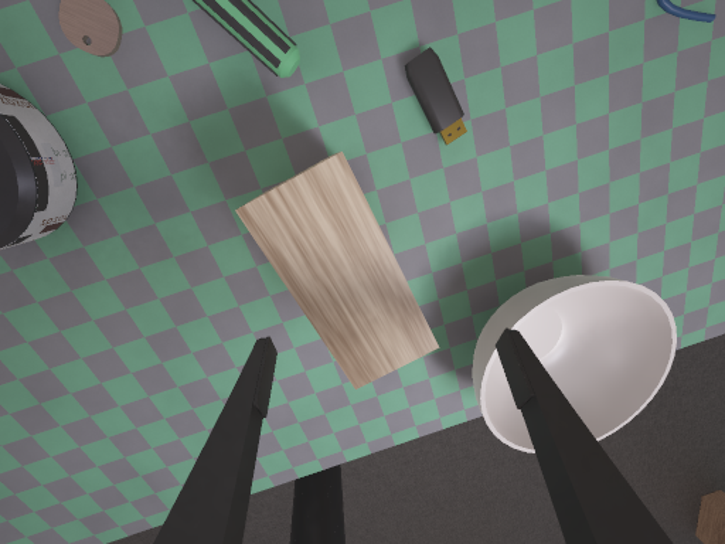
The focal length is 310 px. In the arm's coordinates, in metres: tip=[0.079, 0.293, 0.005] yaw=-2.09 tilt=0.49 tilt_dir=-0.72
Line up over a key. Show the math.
Key: at (91, 26)
Where the gripper would land: (380, 323)
Offset right in the picture ≈ -0.129 m
Offset up in the picture ≈ 0.137 m
Picture right, in the arm's axes = (cos(yaw), sin(yaw)) = (cos(-2.09), sin(-2.09)) = (-0.496, -0.868)
Picture up, in the arm's axes = (-sin(yaw), cos(yaw)) = (0.868, -0.496)
Move = offset right × picture right + offset up × picture up = -0.129 × (-0.496, -0.868) + 0.137 × (0.868, -0.496) = (0.183, 0.044) m
Target = tip + move = (0.079, 0.293) + (0.183, 0.044) = (0.262, 0.337) m
Length of the move = √(0.183² + 0.044²) = 0.188 m
Lined up before the move (within 0.02 m)? 0.188 ≥ 0.02, so no
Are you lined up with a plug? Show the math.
Plug: at (435, 95)
Where the gripper would land: (380, 323)
Offset right in the picture ≈ 0.044 m
Offset up in the picture ≈ 0.105 m
Picture right, in the arm's axes = (cos(yaw), sin(yaw)) = (cos(-2.09), sin(-2.09)) = (-0.496, -0.868)
Picture up, in the arm's axes = (-sin(yaw), cos(yaw)) = (0.868, -0.496)
Move = offset right × picture right + offset up × picture up = 0.044 × (-0.496, -0.868) + 0.105 × (0.868, -0.496) = (0.069, -0.090) m
Target = tip + move = (0.079, 0.293) + (0.069, -0.090) = (0.148, 0.203) m
Length of the move = √(0.069² + (-0.090)²) = 0.113 m
Lined up (within 0.02 m)? 0.113 ≥ 0.02, so no
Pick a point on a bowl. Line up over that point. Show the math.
Bowl: at (579, 350)
Where the gripper would land: (380, 323)
Offset right in the picture ≈ 0.174 m
Offset up in the picture ≈ -0.078 m
Picture right, in the arm's axes = (cos(yaw), sin(yaw)) = (cos(-2.09), sin(-2.09)) = (-0.496, -0.868)
Picture up, in the arm's axes = (-sin(yaw), cos(yaw)) = (0.868, -0.496)
Move = offset right × picture right + offset up × picture up = 0.174 × (-0.496, -0.868) + (-0.078) × (0.868, -0.496) = (-0.154, -0.112) m
Target = tip + move = (0.079, 0.293) + (-0.154, -0.112) = (-0.075, 0.181) m
Length of the move = √((-0.154)² + (-0.112)²) = 0.190 m
Lined up before the move (within 0.02 m)? 0.190 ≥ 0.02, so no
